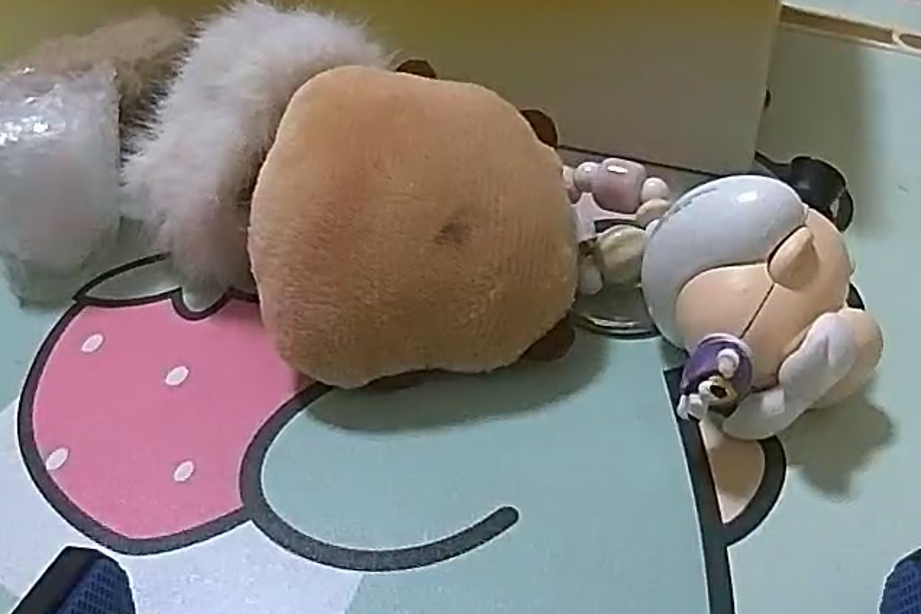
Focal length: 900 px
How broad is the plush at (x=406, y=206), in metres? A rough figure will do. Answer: around 0.05 m
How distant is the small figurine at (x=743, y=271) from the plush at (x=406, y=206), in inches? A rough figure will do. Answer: around 2 in
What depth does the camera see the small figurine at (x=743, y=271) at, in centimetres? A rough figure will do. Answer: around 13 cm
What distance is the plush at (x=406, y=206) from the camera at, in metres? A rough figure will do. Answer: around 0.13 m
